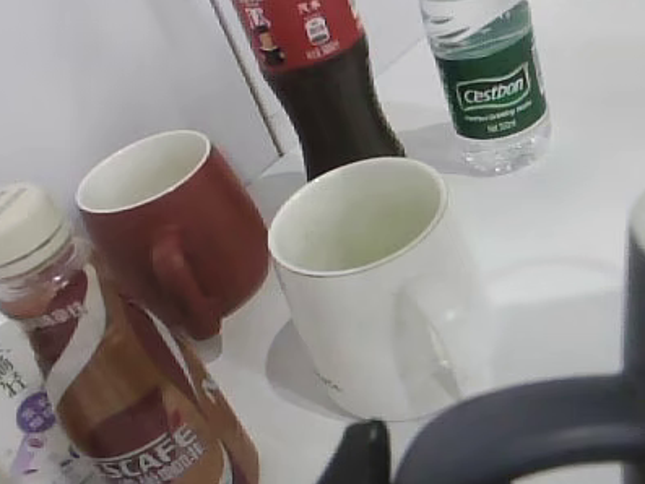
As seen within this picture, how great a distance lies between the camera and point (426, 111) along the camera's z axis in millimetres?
584

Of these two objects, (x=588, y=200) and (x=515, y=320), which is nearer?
(x=515, y=320)

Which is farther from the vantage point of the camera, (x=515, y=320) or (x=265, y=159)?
(x=265, y=159)

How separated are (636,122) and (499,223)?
11.4 cm

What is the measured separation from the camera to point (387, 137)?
1.554 ft

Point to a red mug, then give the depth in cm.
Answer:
[173, 231], 42.3 cm

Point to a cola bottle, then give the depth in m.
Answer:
(312, 43), 0.418 m

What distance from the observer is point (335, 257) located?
15.02 inches

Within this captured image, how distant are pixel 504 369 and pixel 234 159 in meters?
0.29

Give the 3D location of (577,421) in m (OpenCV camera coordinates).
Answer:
(0.027, 0.019, 0.083)

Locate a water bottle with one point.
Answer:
[488,60]

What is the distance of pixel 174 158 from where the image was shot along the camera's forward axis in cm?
47.6

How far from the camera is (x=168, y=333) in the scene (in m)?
0.32

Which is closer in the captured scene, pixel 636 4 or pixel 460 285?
pixel 460 285

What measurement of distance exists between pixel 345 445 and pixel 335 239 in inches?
10.82

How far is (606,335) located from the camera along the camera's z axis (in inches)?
13.87

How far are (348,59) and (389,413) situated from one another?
0.19 meters

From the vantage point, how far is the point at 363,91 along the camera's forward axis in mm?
449

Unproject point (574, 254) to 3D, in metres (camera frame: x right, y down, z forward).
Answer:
(0.130, 0.006, 0.403)

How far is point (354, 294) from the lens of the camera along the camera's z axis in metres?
0.32
